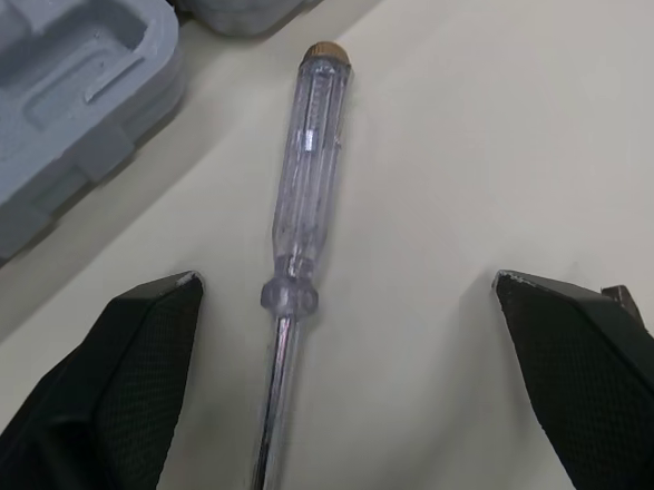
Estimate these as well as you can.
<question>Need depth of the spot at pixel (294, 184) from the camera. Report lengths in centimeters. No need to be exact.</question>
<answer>about 10 cm</answer>
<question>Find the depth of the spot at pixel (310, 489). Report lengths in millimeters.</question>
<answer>about 90 mm</answer>
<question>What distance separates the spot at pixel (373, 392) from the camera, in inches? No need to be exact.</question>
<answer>about 4 in</answer>
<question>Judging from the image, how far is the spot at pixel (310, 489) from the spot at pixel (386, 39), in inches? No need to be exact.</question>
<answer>about 5 in</answer>
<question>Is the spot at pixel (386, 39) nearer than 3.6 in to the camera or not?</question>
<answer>no</answer>
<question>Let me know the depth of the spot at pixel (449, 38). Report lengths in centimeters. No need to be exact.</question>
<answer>about 12 cm</answer>
